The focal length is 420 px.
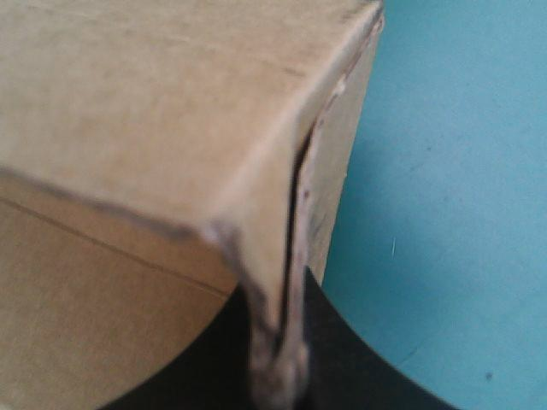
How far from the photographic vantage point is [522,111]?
0.214 meters

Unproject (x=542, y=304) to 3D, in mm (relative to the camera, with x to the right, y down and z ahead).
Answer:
(131, 58, 207)

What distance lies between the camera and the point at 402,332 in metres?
0.223

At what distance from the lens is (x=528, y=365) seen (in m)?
0.207

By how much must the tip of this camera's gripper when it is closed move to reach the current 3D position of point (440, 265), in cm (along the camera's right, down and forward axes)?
(8.6, 1.0, 9.9)

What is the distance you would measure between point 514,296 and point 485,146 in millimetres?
76

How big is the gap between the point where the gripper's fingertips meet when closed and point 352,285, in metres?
0.119

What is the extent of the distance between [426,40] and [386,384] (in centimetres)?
20.4

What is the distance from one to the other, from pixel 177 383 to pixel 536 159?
21.0 cm

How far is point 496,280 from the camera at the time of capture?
214 mm

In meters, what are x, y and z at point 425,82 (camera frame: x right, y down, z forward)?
(0.081, -0.055, 0.226)

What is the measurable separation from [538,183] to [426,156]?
53 millimetres

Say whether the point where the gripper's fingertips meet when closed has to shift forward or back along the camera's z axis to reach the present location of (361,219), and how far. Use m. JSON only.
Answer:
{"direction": "forward", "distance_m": 0.110}

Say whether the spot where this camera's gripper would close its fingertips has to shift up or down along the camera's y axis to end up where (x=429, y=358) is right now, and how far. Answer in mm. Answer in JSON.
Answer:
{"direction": "down", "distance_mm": 57}

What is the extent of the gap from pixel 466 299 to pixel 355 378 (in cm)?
17.4

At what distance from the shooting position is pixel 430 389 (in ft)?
0.716

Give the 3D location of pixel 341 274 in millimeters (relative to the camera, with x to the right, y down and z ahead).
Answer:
(38, 49, 233)

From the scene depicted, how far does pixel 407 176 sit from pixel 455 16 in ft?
0.286

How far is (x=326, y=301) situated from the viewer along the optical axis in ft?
0.320

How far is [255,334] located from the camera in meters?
0.083

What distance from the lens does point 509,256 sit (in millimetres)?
213

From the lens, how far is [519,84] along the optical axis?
0.215 metres
